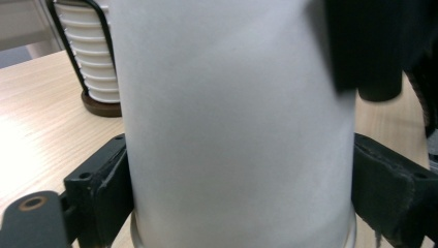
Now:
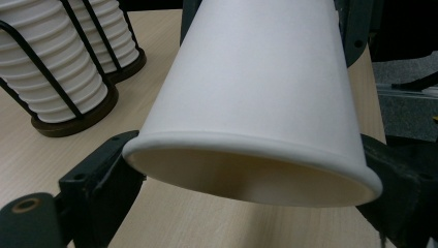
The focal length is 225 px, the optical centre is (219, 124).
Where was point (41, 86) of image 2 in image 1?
[104, 66]
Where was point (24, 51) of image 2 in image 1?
[103, 31]
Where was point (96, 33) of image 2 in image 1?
hidden
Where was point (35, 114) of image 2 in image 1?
[87, 89]
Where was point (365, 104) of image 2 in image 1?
hidden
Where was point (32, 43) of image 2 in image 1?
[110, 27]
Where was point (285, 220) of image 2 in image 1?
out of view
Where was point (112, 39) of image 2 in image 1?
hidden
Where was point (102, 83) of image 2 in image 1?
hidden
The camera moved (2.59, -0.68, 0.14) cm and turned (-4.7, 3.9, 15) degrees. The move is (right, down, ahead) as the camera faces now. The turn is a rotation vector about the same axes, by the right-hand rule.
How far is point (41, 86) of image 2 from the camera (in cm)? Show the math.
Same point in image 1: (104, 66)
Lens distortion: small
With the camera's turn undone = (104, 66) rotated by (4.7, -3.9, -15) degrees = (67, 79)
Disparity in x = 67 − 41 = 26 px
Pixels from centre = 67 − 219 = -152 px
Depth = (focal length × move right − pixels from centre × move ahead) / disparity = (225 × 2.59 − (-152) × 0.14) / 26 = (582.75 − (-21.28)) / 26 = 604.03 / 26 = 23.2 cm
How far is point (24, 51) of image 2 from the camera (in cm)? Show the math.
Same point in image 1: (103, 31)
Lens distortion: small
With the camera's turn undone = (103, 31) rotated by (4.7, -3.9, -15) degrees = (54, 43)
Disparity in x = 54 − 24 = 30 px
Pixels from centre = 54 − 219 = -165 px
Depth = (focal length × move right − pixels from centre × move ahead) / disparity = (225 × 2.59 − (-165) × 0.14) / 30 = (582.75 − (-23.1)) / 30 = 605.85 / 30 = 20.2 cm
